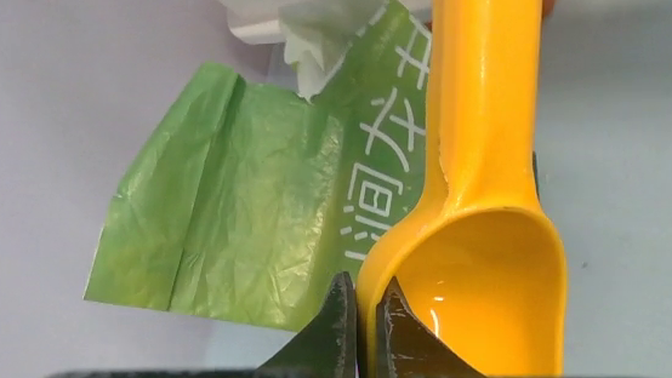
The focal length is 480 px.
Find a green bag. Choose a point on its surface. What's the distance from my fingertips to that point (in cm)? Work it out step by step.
Where the fingertips would meet: pixel (368, 278), depth ≈ 14.9 cm
Green bag: pixel (261, 193), depth ≈ 25.0 cm
Ahead = object depth - fingertip depth = 25.0 - 14.9 = 10.1 cm
Right of the fingertips ≈ -5.8 cm
Down from the fingertips ≈ -3.3 cm
Straight-line distance = √(ahead² + right² + down²) = √(10.1² + (-5.8)² + (-3.3)²) = 12.1 cm
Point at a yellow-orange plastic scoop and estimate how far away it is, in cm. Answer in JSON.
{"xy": [476, 255], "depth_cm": 13.9}
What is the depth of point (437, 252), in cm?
14.0
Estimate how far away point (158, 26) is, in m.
0.536
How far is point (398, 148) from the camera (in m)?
0.286
